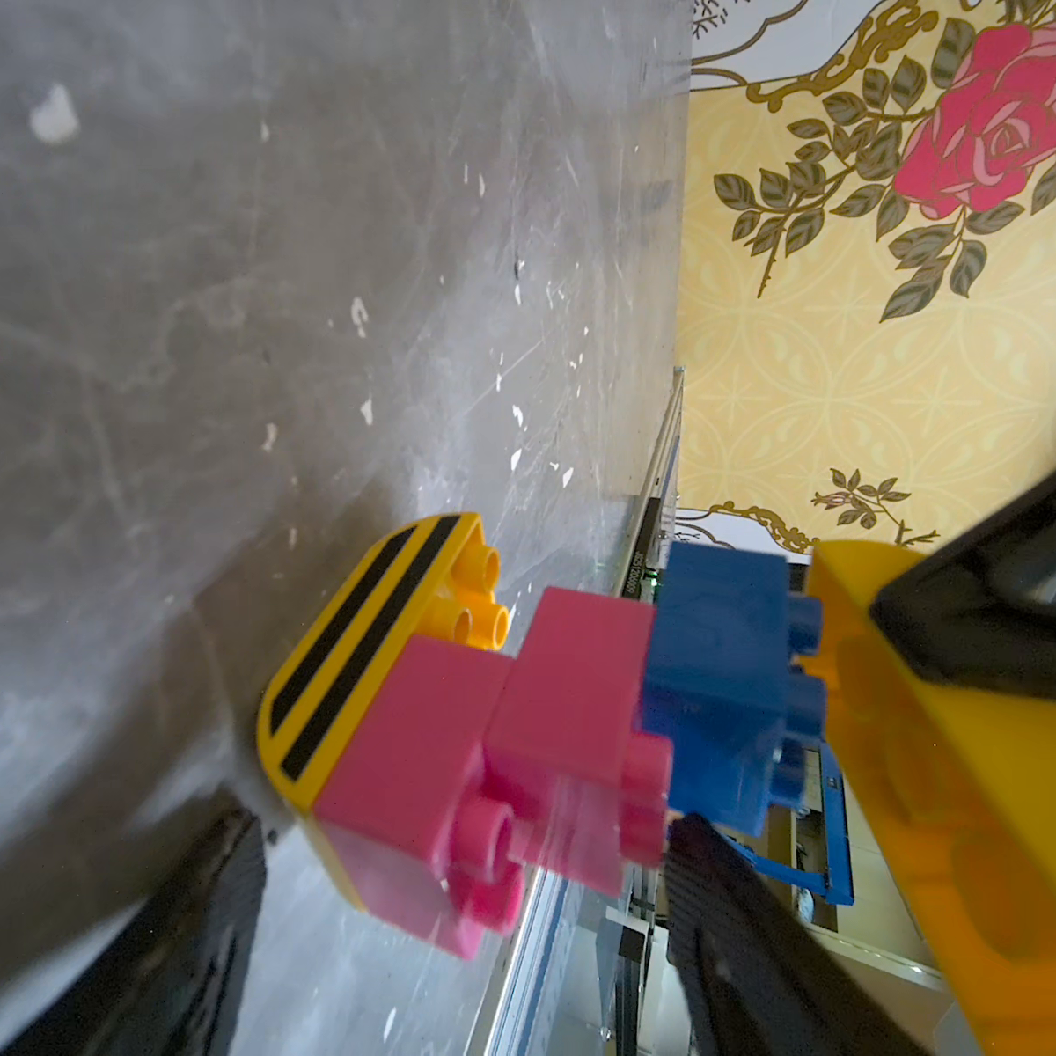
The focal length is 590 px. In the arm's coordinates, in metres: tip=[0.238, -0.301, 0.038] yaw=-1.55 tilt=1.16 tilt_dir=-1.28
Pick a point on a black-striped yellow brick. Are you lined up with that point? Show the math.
Black-striped yellow brick: at (363, 632)
Spot straight below the gripper: (453, 845)
Gap right in the image: about 0.006 m (as if seen from straight overhead; perspective puts the point's pixel left of the landing spot)
Gap up in the image: about 0.029 m
Image right, in the arm's axes = (cos(yaw), sin(yaw)) = (cos(-1.55), sin(-1.55)) = (0.021, -1.000)
Image up, in the arm's axes = (-sin(yaw), cos(yaw)) = (1.000, 0.021)
Move = gap right * image right + gap up * image up = 0.006 * (0.021, -1.000) + 0.029 * (1.000, 0.021) = (0.029, -0.005) m
Target = tip + move = (0.238, -0.301) + (0.029, -0.005) = (0.267, -0.306) m
Distance to move = sqrt(0.029^2 + (-0.005)^2) = 0.029 m
Lined up (within 0.02 m)? 0.029 >= 0.02, so no
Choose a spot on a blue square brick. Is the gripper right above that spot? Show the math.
Blue square brick: at (719, 676)
Spot straight below the gripper: (453, 845)
Gap right in the image: about 0.014 m
Gap up in the image: about 0.029 m
Image right, in the arm's axes = (cos(yaw), sin(yaw)) = (cos(-1.55), sin(-1.55)) = (0.021, -1.000)
Image up, in the arm's axes = (-sin(yaw), cos(yaw)) = (1.000, 0.021)
Move = gap right * image right + gap up * image up = 0.014 * (0.021, -1.000) + 0.029 * (1.000, 0.021) = (0.029, -0.013) m
Target = tip + move = (0.238, -0.301) + (0.029, -0.013) = (0.267, -0.314) m
Distance to move = sqrt(0.029^2 + (-0.013)^2) = 0.032 m
Lined up (within 0.02 m)? 0.032 >= 0.02, so no
